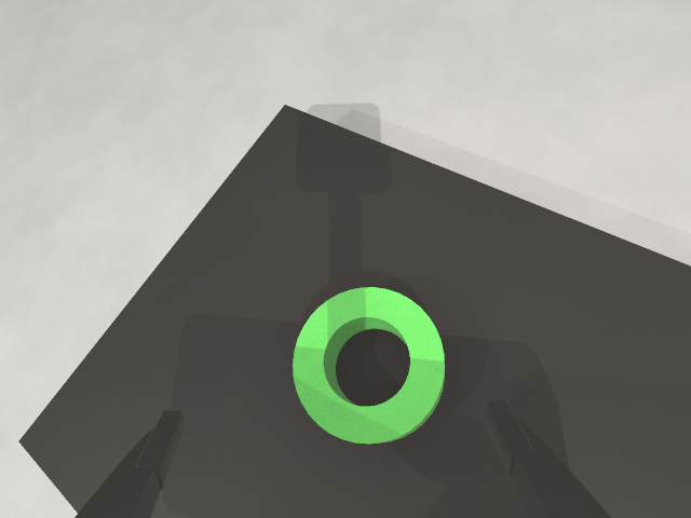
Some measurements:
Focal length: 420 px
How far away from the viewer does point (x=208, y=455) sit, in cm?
16.9
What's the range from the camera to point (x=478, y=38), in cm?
27.6
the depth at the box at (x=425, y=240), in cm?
18.5
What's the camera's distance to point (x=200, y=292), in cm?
20.0
